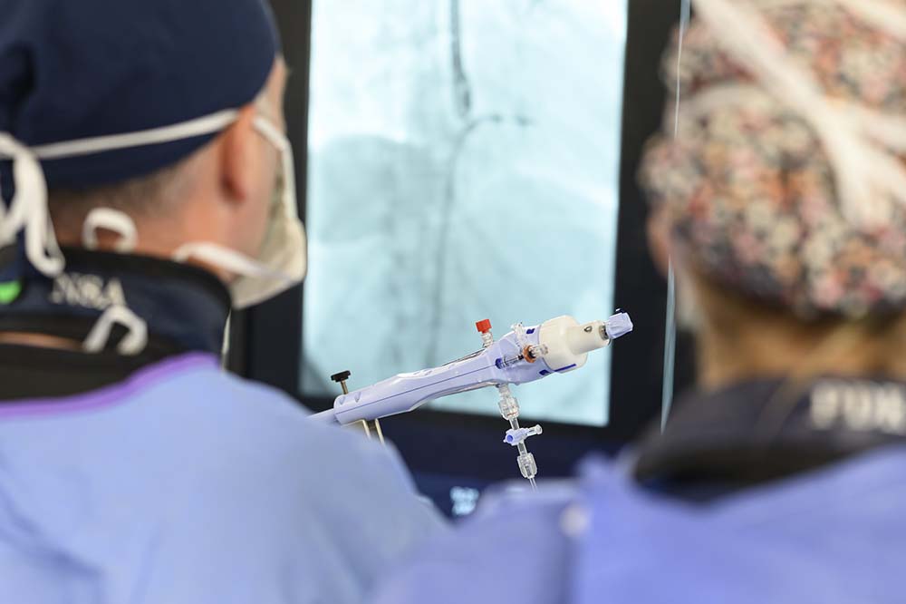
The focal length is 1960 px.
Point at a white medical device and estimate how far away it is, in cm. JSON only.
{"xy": [484, 373], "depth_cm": 161.5}
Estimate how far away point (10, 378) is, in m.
1.11
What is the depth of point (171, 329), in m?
1.14
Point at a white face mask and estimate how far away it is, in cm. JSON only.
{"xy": [274, 245], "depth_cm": 122.8}
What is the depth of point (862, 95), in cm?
90.0
